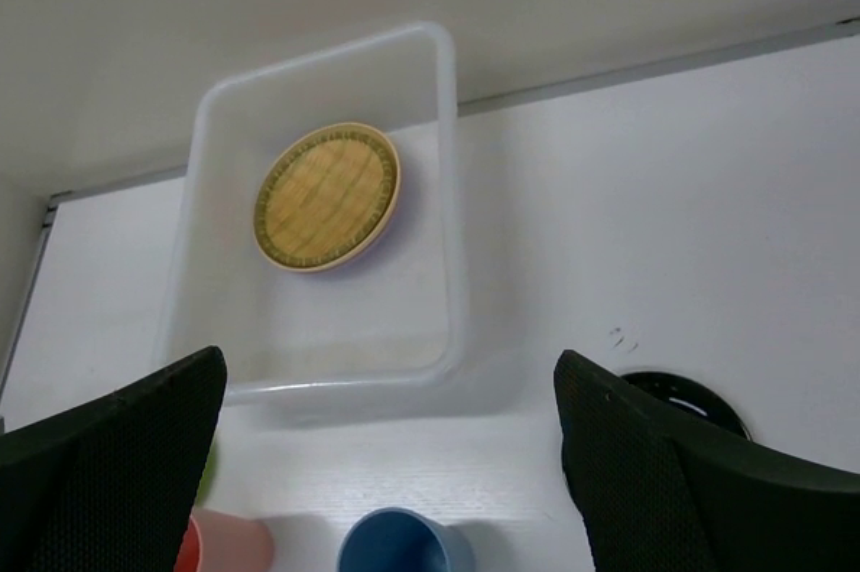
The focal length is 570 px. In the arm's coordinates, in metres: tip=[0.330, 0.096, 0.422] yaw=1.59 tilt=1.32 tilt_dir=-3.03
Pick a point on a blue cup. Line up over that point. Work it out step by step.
Blue cup: at (405, 566)
Spot straight below the gripper: (569, 494)
Gap right in the image ≈ -0.141 m
Gap up in the image ≈ -0.058 m
Image right, in the arm's axes = (cos(yaw), sin(yaw)) = (cos(1.59), sin(1.59)) = (-0.019, 1.000)
Image up, in the arm's axes = (-sin(yaw), cos(yaw)) = (-1.000, -0.019)
Move = gap right × image right + gap up × image up = -0.141 × (-0.019, 1.000) + (-0.058) × (-1.000, -0.019) = (0.061, -0.140) m
New position = tip + move = (0.330, 0.096) + (0.061, -0.140) = (0.391, -0.044) m
Length of the move = √(0.061² + (-0.140)²) = 0.153 m
Lined up already (within 0.02 m)? 0.153 ≥ 0.02, so no
